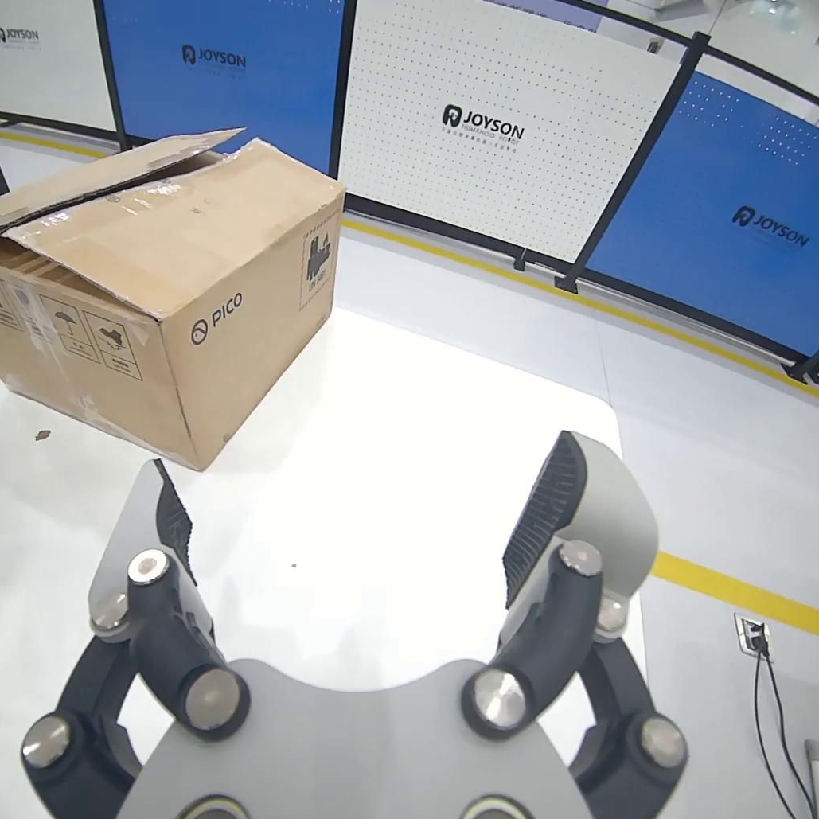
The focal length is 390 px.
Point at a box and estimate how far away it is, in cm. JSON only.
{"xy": [147, 290], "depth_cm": 23.7}
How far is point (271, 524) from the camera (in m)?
0.336
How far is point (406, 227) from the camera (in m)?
2.360
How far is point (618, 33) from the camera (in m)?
1.470
